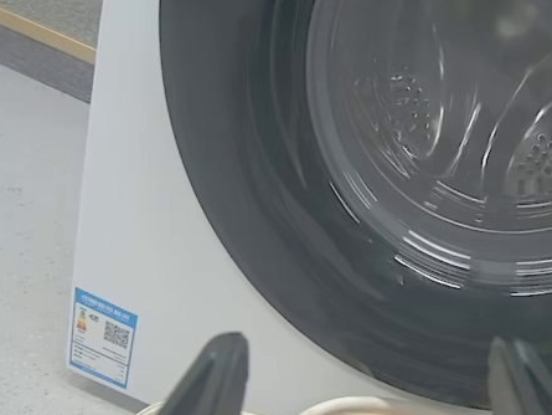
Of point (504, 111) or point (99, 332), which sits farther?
point (99, 332)

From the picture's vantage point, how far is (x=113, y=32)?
1.508ft

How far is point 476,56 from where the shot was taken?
41.6cm

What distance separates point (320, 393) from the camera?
0.57m

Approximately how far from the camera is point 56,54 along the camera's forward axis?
1398mm

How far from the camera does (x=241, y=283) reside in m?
0.54

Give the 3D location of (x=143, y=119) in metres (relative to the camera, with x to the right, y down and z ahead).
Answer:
(-0.096, -0.063, 0.490)

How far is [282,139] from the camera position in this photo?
44.8 cm

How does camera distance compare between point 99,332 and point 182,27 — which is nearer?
point 182,27

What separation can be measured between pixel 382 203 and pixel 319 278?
7.6 cm

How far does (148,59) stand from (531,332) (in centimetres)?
34.2

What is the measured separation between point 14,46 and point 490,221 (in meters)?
1.30

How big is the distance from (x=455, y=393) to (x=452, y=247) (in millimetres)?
121

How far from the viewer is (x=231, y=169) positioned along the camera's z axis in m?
0.45

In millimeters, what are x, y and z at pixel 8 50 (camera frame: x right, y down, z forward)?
(-573, -333, 1488)

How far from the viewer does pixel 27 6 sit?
1464 millimetres

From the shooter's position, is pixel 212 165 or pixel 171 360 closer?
pixel 212 165

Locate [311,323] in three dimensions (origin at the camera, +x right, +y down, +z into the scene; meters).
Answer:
(0.028, 0.094, 0.487)

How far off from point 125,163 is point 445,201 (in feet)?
0.83

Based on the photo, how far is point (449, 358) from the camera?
460 millimetres

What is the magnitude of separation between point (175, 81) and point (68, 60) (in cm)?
103.3
